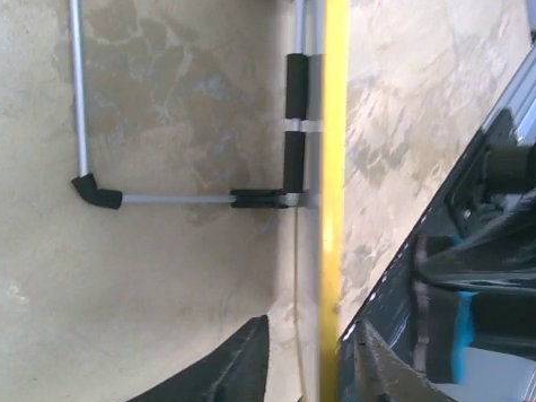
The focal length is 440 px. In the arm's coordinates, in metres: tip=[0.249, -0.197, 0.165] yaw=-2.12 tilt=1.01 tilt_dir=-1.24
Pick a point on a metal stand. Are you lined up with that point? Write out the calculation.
Metal stand: at (243, 198)
Going straight down, the gripper lands at: (125, 272)
Gap right in the picture: about 0.081 m
Gap up in the picture: about 0.044 m
Picture right, in the arm's axes = (cos(yaw), sin(yaw)) = (cos(-2.12), sin(-2.12)) = (-0.522, -0.853)
Picture up, in the arm's axes = (-sin(yaw), cos(yaw)) = (0.853, -0.522)
Move = gap right * picture right + gap up * picture up = 0.081 * (-0.522, -0.853) + 0.044 * (0.853, -0.522) = (-0.005, -0.092) m
New position = tip + move = (0.249, -0.197) + (-0.005, -0.092) = (0.244, -0.289) m
Length of the move = sqrt((-0.005)^2 + (-0.092)^2) = 0.092 m
Lined up (within 0.02 m)? 0.092 >= 0.02, so no
